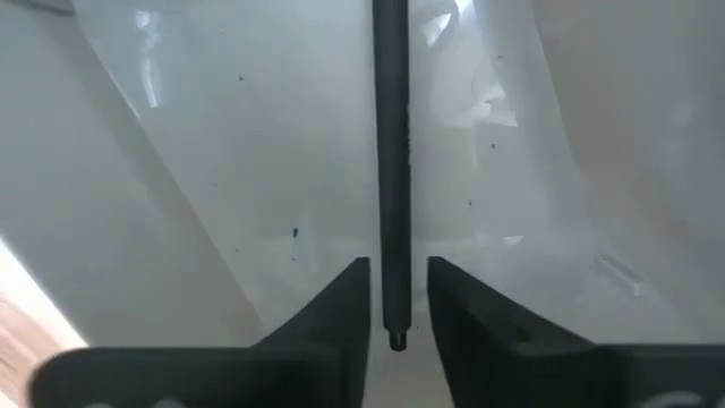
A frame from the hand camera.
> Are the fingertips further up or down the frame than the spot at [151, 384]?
Up
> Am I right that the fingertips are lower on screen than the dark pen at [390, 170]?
Yes
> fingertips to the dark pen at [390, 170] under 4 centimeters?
Yes
